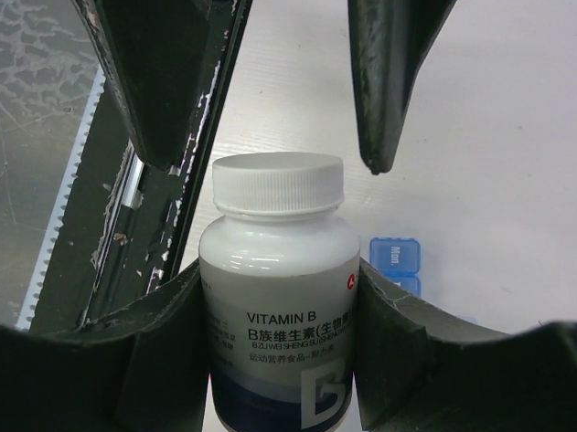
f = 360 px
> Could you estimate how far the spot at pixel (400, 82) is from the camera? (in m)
Roughly 0.078 m from the viewpoint.
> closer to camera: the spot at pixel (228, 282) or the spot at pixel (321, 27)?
The spot at pixel (228, 282) is closest.
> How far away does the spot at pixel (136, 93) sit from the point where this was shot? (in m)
0.100 m from the camera.
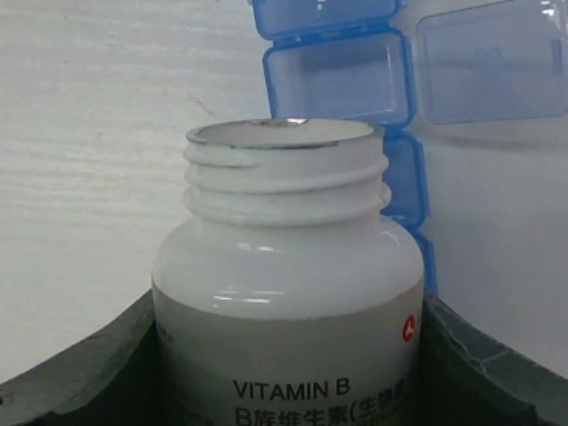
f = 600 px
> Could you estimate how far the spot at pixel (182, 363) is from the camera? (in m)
Roughly 0.100 m from the viewpoint.
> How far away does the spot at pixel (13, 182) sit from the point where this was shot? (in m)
0.196 m from the camera.
